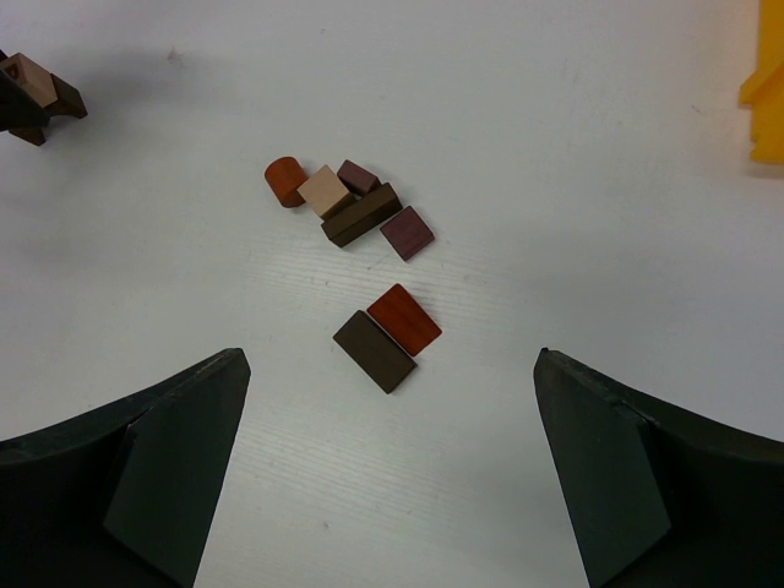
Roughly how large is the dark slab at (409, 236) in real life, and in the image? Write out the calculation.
True span ≈ 3.2 cm
Edges: (394, 216), (421, 250)
Apparent span = √((421 − 394)² + (250 − 216)²) = 43 px
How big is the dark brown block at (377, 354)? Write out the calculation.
True span ≈ 5.7 cm
Edges: (346, 323), (402, 379)
Apparent span = √((402 − 346)² + (379 − 323)²) = 79 px
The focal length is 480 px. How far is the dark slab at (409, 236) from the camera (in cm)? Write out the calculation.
Depth = focal length × true span ÷ apparent span = 480 × 3.2 ÷ 43 = 35.7 cm
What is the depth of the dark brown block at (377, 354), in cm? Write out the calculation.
Depth = focal length × true span ÷ apparent span = 480 × 5.7 ÷ 79 = 34.6 cm
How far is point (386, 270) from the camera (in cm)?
37.1
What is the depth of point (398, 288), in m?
0.332
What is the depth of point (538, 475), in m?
0.332
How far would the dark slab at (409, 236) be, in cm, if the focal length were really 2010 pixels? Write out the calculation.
Depth = focal length × true span ÷ apparent span = 2010 × 3.2 ÷ 43 = 149.6 cm
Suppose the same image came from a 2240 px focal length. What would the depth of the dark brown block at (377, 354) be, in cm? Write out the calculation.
Depth = focal length × true span ÷ apparent span = 2240 × 5.7 ÷ 79 = 161.6 cm
